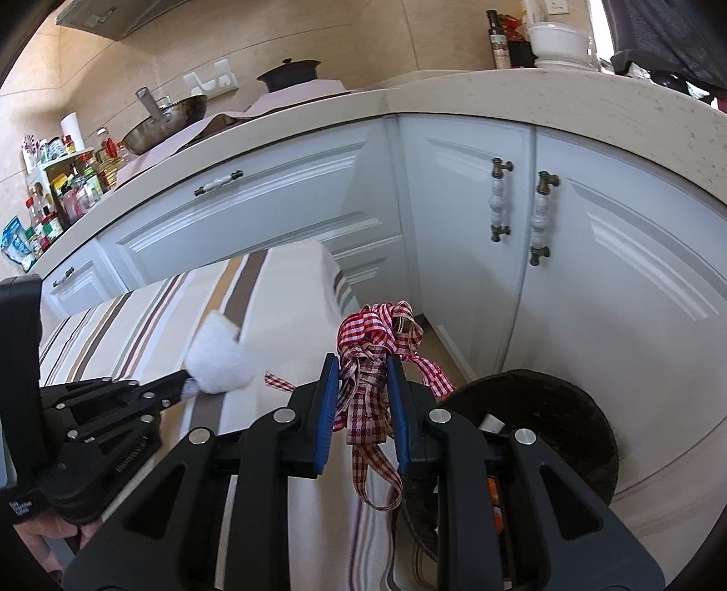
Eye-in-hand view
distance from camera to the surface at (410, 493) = 26 centimetres
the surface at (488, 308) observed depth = 49 centimetres
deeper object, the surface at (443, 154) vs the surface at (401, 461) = The surface at (443, 154)
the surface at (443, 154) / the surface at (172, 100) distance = 103 centimetres
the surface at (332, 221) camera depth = 67 centimetres
